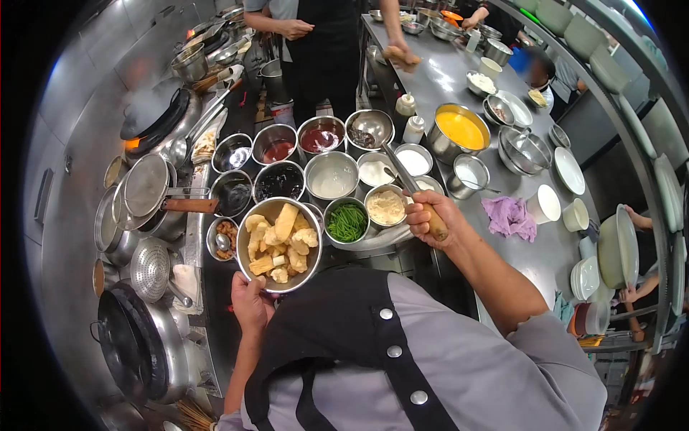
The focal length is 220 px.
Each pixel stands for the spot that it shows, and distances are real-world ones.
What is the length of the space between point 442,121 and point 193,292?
0.908 meters

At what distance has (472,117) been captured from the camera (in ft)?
2.046

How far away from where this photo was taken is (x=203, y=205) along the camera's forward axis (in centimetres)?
40.1

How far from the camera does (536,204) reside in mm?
610

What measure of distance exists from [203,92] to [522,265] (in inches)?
66.67

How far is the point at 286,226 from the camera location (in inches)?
14.64

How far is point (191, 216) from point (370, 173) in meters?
0.634

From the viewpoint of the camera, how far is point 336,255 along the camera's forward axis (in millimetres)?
1143

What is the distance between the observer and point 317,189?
0.648m

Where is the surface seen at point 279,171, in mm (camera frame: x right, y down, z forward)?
(-251, -117, 610)

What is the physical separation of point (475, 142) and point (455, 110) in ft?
0.426

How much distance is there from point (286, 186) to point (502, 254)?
68.5cm

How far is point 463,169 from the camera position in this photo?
622 mm

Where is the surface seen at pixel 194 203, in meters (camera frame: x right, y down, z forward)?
(-0.407, -0.021, 0.415)

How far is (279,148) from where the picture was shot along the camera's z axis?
2.274 feet

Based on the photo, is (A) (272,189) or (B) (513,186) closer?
(A) (272,189)

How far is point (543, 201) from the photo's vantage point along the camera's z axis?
22.34 inches

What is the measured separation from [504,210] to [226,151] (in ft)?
3.025

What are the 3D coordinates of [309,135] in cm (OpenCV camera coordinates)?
(-17.7, -24.5, 66.4)
